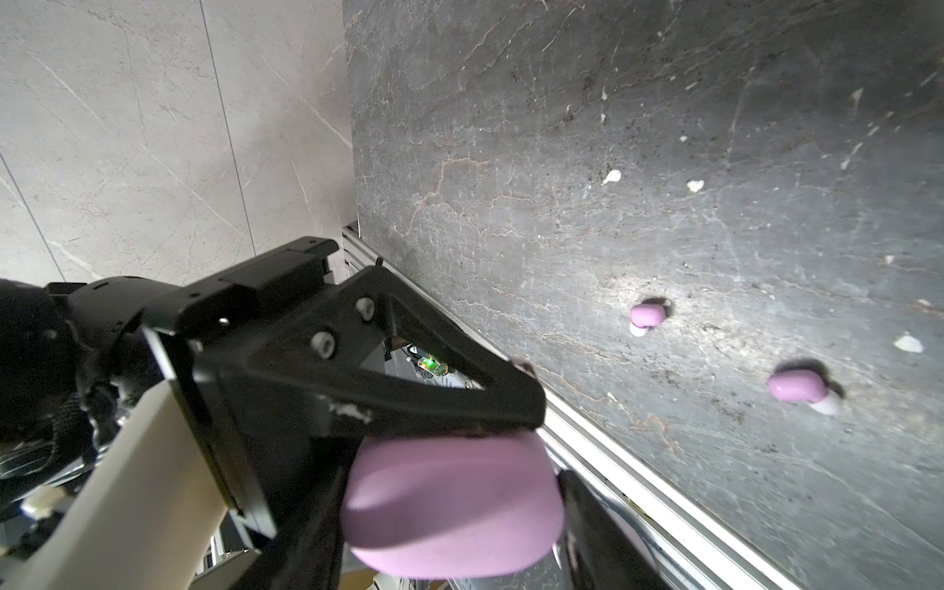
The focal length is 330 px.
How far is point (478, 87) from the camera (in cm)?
31.8
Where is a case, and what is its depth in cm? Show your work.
Pixel: (455, 505)
Edges: (342, 512), (561, 502)
Size in pixels = sqrt((561 - 342)**2 + (512 - 502)**2) = 219 px
Actual size ~ 5.5 cm
Depth = focal length * actual size / size in pixels = 330 * 5.5 / 219 = 8.3 cm
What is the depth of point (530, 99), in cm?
27.5
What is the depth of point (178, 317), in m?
0.08
